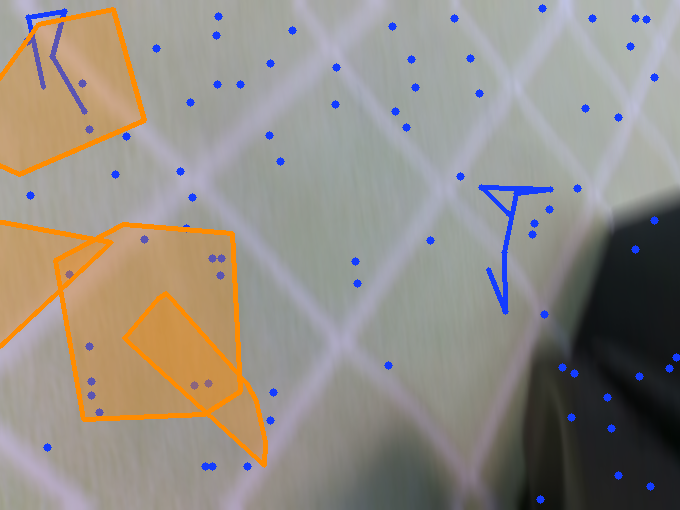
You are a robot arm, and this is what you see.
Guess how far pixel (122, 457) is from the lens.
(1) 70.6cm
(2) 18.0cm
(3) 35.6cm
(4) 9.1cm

(4)

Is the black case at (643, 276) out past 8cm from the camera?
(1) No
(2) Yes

(2)

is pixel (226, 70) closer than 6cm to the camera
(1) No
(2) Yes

(1)

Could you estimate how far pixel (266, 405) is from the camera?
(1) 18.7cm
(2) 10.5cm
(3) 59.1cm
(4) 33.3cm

(2)

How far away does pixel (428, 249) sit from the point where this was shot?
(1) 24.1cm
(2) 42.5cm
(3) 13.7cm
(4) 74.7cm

(3)

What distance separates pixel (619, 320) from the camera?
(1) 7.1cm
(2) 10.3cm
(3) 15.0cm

(3)

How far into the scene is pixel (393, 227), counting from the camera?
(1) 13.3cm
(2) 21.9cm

(1)

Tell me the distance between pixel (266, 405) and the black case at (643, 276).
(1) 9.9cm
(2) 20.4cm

(1)

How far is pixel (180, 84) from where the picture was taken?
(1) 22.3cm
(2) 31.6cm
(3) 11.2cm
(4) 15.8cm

(3)

